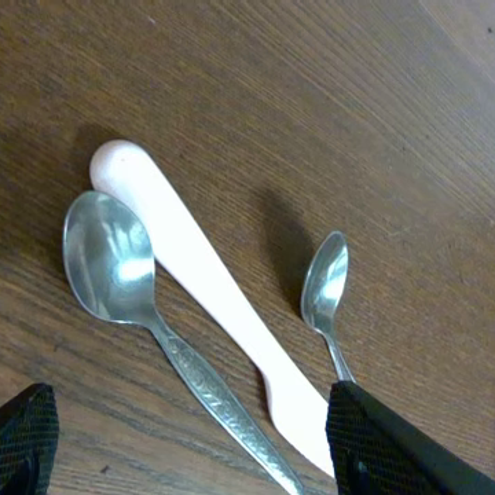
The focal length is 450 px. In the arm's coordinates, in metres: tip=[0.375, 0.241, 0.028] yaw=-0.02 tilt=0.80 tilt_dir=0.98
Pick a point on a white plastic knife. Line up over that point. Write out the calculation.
White plastic knife: pixel (208, 290)
Going straight down, the gripper lands at: (120, 386)
Offset right in the image: about 0.028 m
Offset up in the image: about 0.031 m
Image right, in the arm's axes = (cos(yaw), sin(yaw)) = (cos(-0.02), sin(-0.02)) = (1.000, -0.020)
Image up, in the arm's axes = (-sin(yaw), cos(yaw)) = (0.020, 1.000)
Move = offset right * image right + offset up * image up = 0.028 * (1.000, -0.020) + 0.031 * (0.020, 1.000) = (0.029, 0.030) m
New position = tip + move = (0.375, 0.241) + (0.029, 0.030) = (0.404, 0.271) m
Length of the move = sqrt(0.029^2 + 0.030^2) = 0.042 m
Lined up already (within 0.02 m)? 0.042 >= 0.02, so no
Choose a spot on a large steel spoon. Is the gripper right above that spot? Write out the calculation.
Large steel spoon: pixel (132, 290)
Going straight down, the gripper lands at: (120, 386)
Offset right in the image: about -0.001 m
Offset up in the image: about 0.028 m
Image right, in the arm's axes = (cos(yaw), sin(yaw)) = (cos(-0.02), sin(-0.02)) = (1.000, -0.020)
Image up, in the arm's axes = (-sin(yaw), cos(yaw)) = (0.020, 1.000)
Move = offset right * image right + offset up * image up = -0.001 * (1.000, -0.020) + 0.028 * (0.020, 1.000) = (0.000, 0.028) m
New position = tip + move = (0.375, 0.241) + (0.000, 0.028) = (0.375, 0.269) m
Length of the move = sqrt(0.000^2 + 0.028^2) = 0.028 m
Lined up (within 0.02 m)? 0.028 >= 0.02, so no
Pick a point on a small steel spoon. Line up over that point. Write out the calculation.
Small steel spoon: pixel (327, 290)
Going straight down, the gripper lands at: (120, 386)
Offset right in the image: about 0.078 m
Offset up in the image: about 0.033 m
Image right, in the arm's axes = (cos(yaw), sin(yaw)) = (cos(-0.02), sin(-0.02)) = (1.000, -0.020)
Image up, in the arm's axes = (-sin(yaw), cos(yaw)) = (0.020, 1.000)
Move = offset right * image right + offset up * image up = 0.078 * (1.000, -0.020) + 0.033 * (0.020, 1.000) = (0.079, 0.031) m
New position = tip + move = (0.375, 0.241) + (0.079, 0.031) = (0.454, 0.272) m
Length of the move = sqrt(0.079^2 + 0.031^2) = 0.085 m
Lined up already (within 0.02 m)? 0.085 >= 0.02, so no
